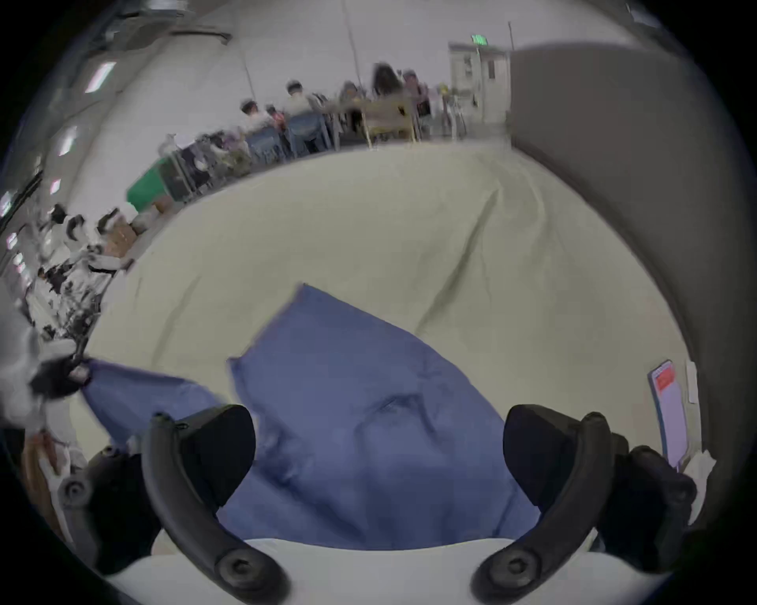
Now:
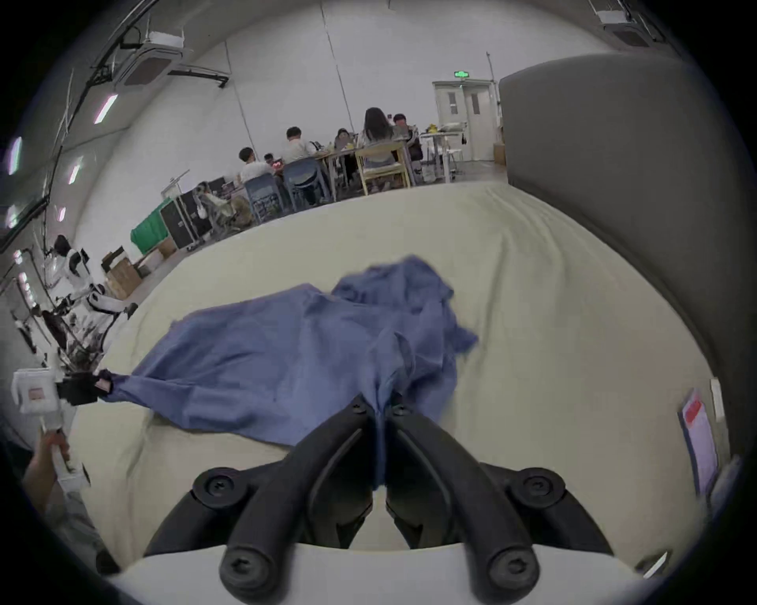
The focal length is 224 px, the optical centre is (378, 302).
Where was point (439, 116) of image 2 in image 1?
[452, 78]
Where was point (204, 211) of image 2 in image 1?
[203, 162]
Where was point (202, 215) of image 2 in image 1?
[201, 167]
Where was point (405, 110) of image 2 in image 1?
[416, 68]
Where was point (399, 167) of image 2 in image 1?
[405, 123]
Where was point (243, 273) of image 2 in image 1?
[245, 216]
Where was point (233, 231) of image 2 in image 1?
[231, 182]
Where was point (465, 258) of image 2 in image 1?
[456, 206]
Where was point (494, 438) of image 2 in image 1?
[466, 353]
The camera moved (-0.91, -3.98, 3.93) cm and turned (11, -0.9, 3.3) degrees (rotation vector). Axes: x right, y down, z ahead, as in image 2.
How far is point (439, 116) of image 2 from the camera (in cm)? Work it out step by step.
In image 1: (452, 78)
Lens distortion: too large to triangulate
Depth by eye ≈ 403.4 cm
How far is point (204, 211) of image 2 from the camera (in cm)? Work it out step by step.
In image 1: (203, 162)
Lens distortion: too large to triangulate
Depth by eye ≈ 277.1 cm
